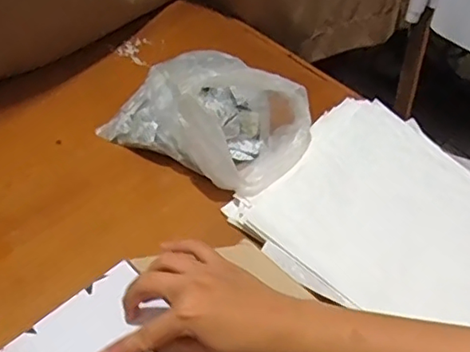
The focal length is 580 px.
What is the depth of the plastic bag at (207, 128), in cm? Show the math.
Edges: (140, 86), (302, 155)
Physical size ≈ 22.0 cm
Apparent size = √((302 − 140)² + (155 − 86)²) = 176 px
Distance = focal length × physical size / apparent size = 580 × 22.0 / 176 = 72.5 cm
